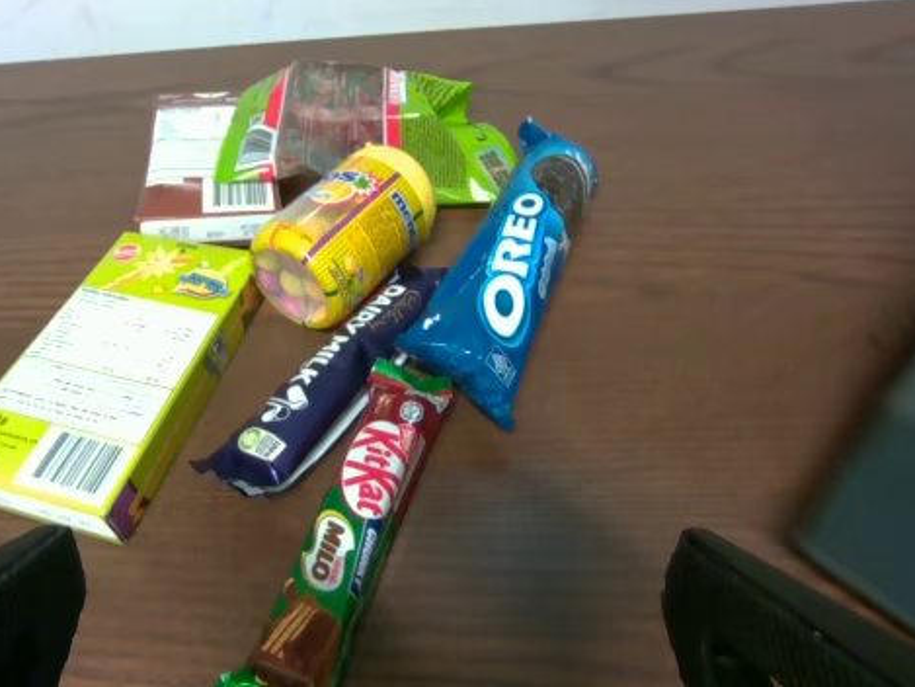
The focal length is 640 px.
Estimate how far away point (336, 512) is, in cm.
21.9
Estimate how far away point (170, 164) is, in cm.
35.9
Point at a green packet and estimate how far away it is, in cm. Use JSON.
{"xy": [326, 108], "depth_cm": 39.5}
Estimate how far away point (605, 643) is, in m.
0.20
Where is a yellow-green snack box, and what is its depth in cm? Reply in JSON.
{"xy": [61, 449], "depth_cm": 23.9}
